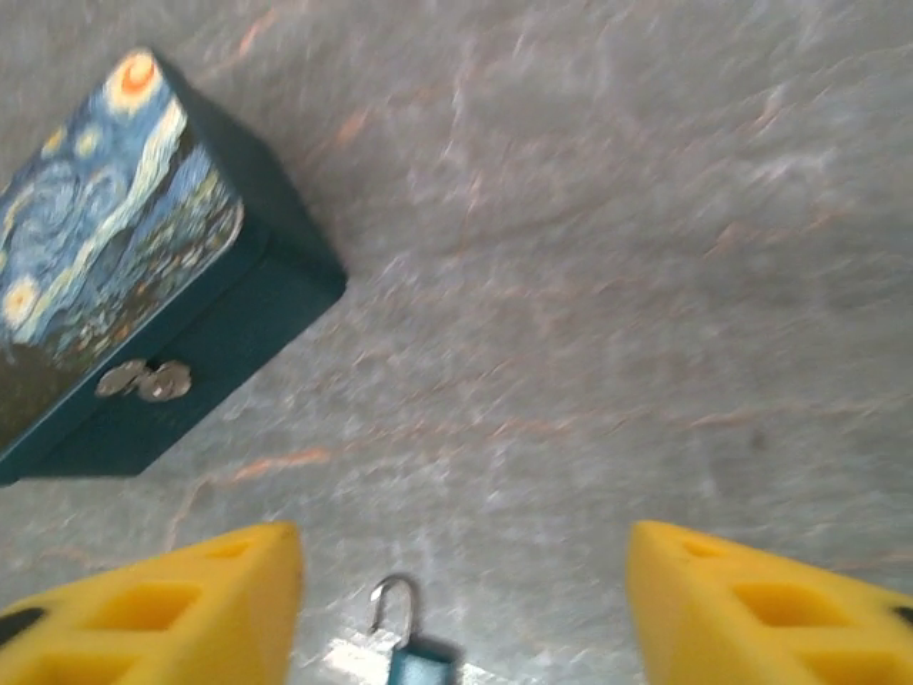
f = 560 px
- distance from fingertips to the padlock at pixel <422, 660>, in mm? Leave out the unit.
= 146
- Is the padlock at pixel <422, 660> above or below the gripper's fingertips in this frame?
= below
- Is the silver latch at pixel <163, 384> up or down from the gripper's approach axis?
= down
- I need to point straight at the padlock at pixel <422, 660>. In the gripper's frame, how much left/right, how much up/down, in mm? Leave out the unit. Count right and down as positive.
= [-15, 129]
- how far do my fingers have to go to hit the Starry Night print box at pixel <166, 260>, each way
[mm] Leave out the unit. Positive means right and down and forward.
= [-114, -6, 135]
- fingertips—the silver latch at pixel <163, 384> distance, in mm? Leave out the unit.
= 198
